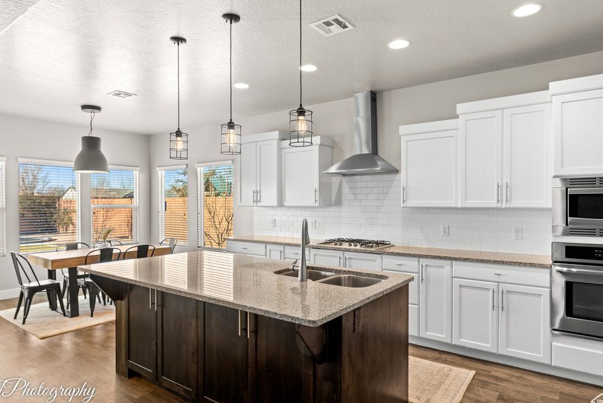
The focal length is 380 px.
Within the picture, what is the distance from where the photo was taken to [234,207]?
6416 millimetres

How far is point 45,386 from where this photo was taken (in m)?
2.99

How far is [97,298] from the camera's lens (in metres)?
5.80

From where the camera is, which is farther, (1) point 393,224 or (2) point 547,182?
(1) point 393,224

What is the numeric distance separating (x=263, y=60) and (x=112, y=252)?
318cm

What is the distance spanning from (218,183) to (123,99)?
2.13m

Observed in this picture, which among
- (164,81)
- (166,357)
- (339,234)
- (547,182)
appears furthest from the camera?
(339,234)

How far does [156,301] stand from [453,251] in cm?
294

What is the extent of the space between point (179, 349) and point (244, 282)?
29.9 inches

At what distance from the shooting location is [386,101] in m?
4.71

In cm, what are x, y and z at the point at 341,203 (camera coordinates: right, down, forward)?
(53, 3, 513)

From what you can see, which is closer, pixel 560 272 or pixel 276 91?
pixel 560 272

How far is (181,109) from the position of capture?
5.48 metres

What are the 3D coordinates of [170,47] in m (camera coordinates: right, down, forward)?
(-1.13, -1.32, 3.28)

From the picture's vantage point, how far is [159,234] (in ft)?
24.6

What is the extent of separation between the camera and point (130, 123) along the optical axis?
21.2 feet

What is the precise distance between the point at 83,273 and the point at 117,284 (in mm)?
3120

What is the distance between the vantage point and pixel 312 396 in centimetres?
206

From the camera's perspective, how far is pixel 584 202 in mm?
3117

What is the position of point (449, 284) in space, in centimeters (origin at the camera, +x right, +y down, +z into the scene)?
(140, 79, 367)

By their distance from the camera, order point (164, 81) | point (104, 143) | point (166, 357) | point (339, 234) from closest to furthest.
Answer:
point (166, 357)
point (164, 81)
point (339, 234)
point (104, 143)

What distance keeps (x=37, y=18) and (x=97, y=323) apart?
11.2 ft

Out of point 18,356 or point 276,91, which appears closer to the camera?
point 18,356
